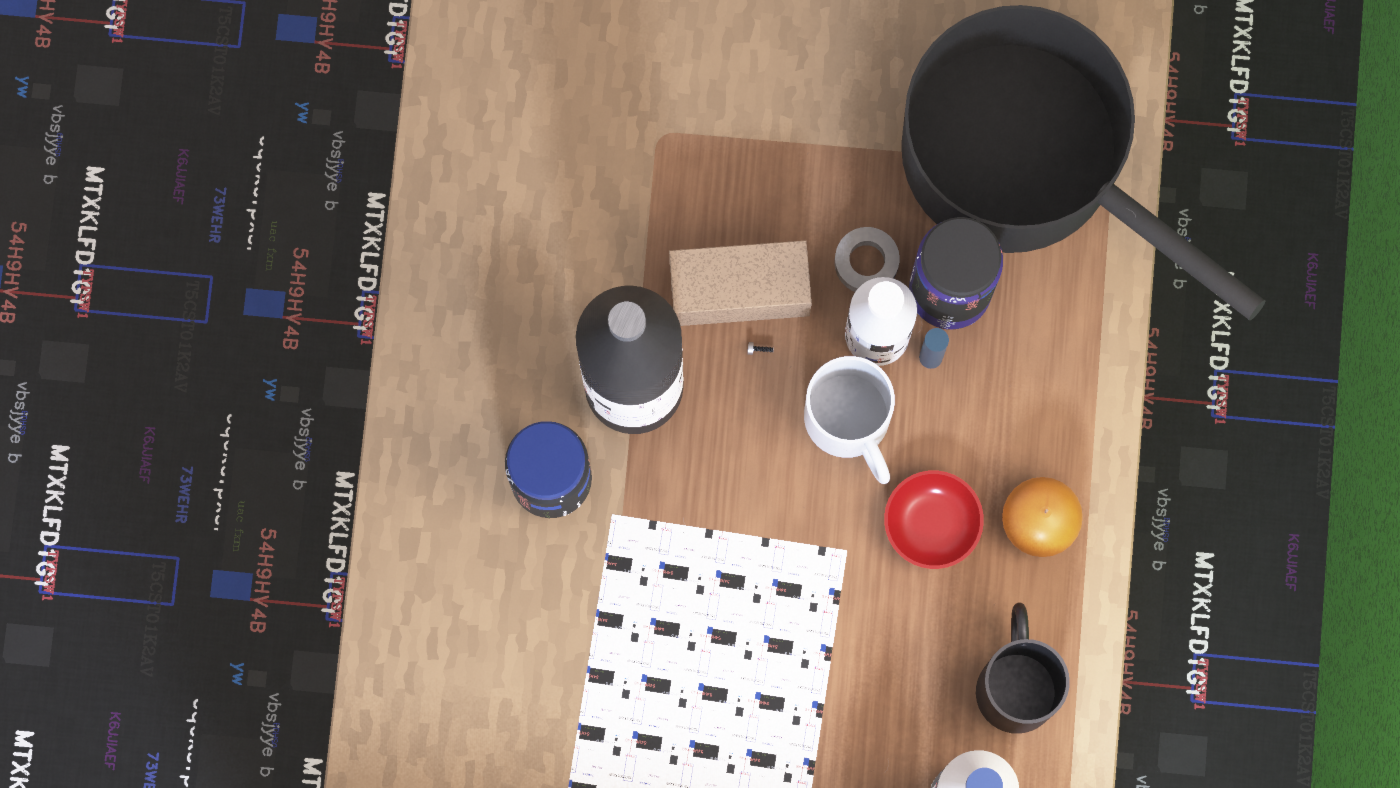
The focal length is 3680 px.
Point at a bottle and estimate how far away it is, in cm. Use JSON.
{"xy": [880, 320], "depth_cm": 314.2}
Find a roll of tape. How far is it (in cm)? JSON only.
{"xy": [857, 241], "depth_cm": 327.8}
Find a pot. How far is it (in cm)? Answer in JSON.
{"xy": [1033, 137], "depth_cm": 330.9}
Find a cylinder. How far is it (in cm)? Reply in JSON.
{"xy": [933, 348], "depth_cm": 319.5}
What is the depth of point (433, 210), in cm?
330.3
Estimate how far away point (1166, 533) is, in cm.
412.9
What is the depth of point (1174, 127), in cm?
420.7
